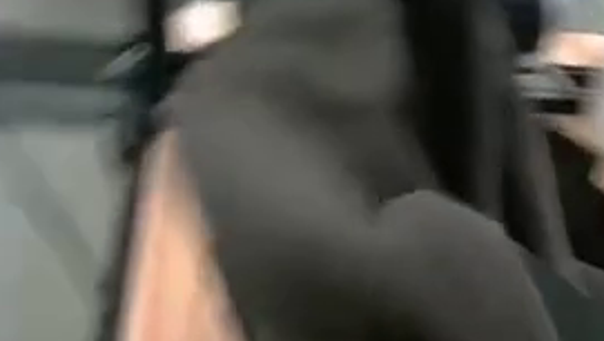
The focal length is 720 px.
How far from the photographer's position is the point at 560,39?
904mm

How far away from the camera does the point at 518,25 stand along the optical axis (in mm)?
710

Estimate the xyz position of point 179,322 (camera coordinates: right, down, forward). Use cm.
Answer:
(-8.8, 11.2, 56.1)

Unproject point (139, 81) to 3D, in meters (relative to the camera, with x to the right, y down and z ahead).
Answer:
(-0.158, -0.089, 0.750)

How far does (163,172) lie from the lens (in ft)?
2.238

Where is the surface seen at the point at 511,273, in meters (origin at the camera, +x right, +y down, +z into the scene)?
(0.026, 0.013, 0.086)

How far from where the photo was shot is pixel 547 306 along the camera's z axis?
3.05 inches

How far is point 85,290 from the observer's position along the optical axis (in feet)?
4.839

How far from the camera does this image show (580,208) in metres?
0.635

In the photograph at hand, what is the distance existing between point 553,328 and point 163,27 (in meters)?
0.674

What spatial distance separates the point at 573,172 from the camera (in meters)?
0.674

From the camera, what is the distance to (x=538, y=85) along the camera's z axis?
809 millimetres

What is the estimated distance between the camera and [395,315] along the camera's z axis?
0.255 feet
